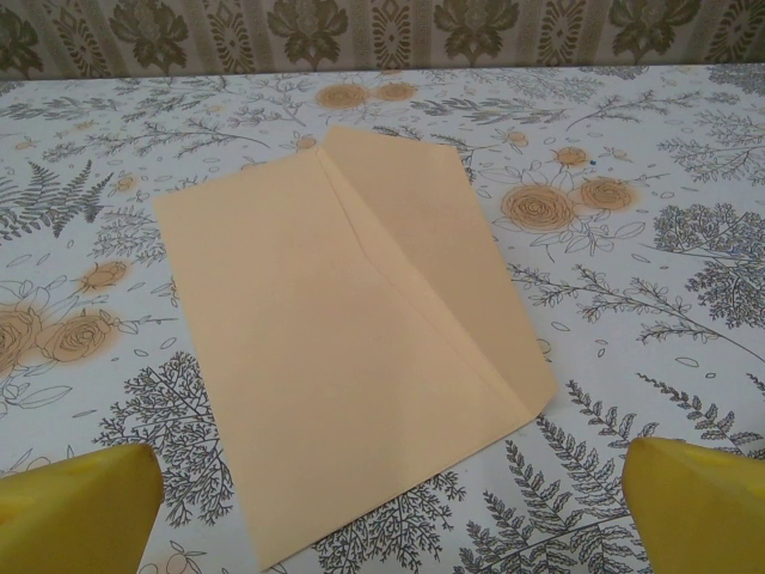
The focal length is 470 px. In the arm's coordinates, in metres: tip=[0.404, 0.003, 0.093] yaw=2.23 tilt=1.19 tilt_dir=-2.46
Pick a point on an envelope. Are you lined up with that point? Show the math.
Envelope: at (362, 334)
Where the gripper would land if it went straight down: (403, 560)
Error right in the image ≈ -0.015 m
Error up in the image ≈ 0.090 m
Image right, in the arm's axes = (cos(yaw), sin(yaw)) = (cos(2.23), sin(2.23)) = (-0.612, 0.790)
Image up, in the arm's axes = (-sin(yaw), cos(yaw)) = (-0.790, -0.612)
Move = error right · image right + error up · image up = -0.015 · (-0.612, 0.790) + 0.090 · (-0.790, -0.612) = (-0.062, -0.067) m
Target = tip + move = (0.404, 0.003) + (-0.062, -0.067) = (0.342, -0.064) m
Distance to move = √((-0.062)² + (-0.067)²) = 0.091 m
Lined up (within 0.02 m)? 0.091 ≥ 0.02, so no
